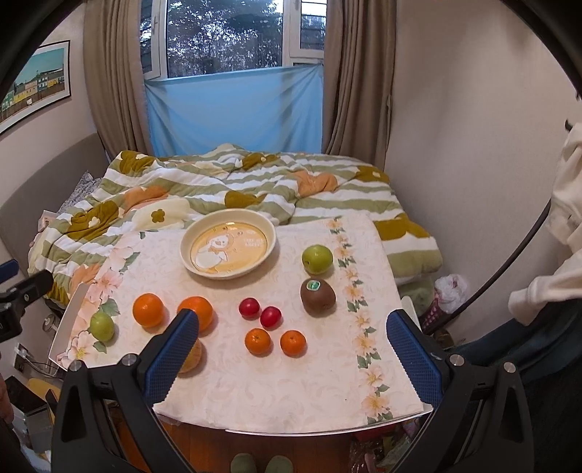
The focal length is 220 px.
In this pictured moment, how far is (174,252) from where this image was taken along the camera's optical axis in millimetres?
446

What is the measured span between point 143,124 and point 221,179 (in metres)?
0.851

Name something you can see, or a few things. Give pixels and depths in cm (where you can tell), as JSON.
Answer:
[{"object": "wall", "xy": [473, 146]}, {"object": "kiwi", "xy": [317, 295], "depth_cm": 33.2}, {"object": "cream bowl", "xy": [228, 248], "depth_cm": 44.9}, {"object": "small table", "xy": [327, 428], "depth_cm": 21.5}, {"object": "striped green quilt", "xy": [233, 186]}, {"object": "white garment", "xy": [560, 233]}]

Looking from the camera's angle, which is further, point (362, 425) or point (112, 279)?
point (112, 279)

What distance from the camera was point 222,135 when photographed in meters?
1.443

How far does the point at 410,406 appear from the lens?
0.219 meters

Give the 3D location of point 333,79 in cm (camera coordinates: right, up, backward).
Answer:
(26.1, 104.7, -107.9)

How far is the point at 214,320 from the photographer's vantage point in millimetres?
336

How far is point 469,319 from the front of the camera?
2.039ft

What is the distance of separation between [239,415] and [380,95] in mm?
1641

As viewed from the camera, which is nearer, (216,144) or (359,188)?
(359,188)

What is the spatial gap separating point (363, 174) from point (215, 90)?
1.165 metres

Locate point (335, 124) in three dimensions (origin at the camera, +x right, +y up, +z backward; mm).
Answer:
(297, 829, -1316)

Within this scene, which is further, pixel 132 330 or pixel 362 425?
pixel 132 330

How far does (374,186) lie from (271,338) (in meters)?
0.941

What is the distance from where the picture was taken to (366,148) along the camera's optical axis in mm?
1410

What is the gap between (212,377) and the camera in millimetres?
266

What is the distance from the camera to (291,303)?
0.365 m
